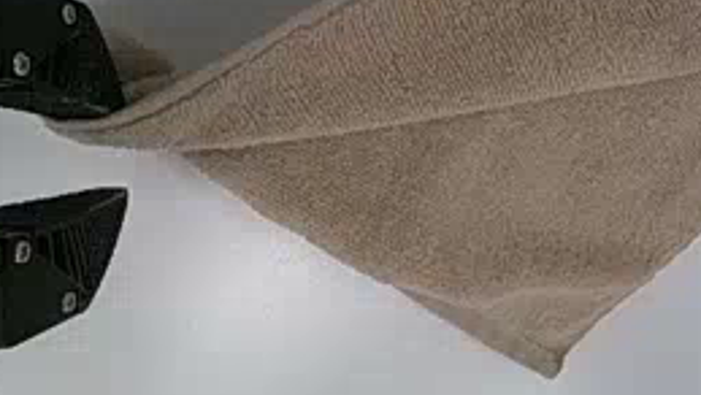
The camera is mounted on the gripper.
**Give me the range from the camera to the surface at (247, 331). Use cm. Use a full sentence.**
From the lens, the surface at (247, 331) is about 29.8 centimetres away.

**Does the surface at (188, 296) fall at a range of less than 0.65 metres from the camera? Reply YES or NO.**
YES

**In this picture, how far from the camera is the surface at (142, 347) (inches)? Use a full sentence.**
The surface at (142, 347) appears at a camera distance of 11.4 inches.

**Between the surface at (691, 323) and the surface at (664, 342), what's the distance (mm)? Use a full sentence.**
As the crow flies, the surface at (691, 323) to the surface at (664, 342) is 20 millimetres.

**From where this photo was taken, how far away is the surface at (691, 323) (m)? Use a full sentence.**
The surface at (691, 323) lies at roughly 0.381 metres from the camera.

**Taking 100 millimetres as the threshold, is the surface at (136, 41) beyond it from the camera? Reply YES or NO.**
YES

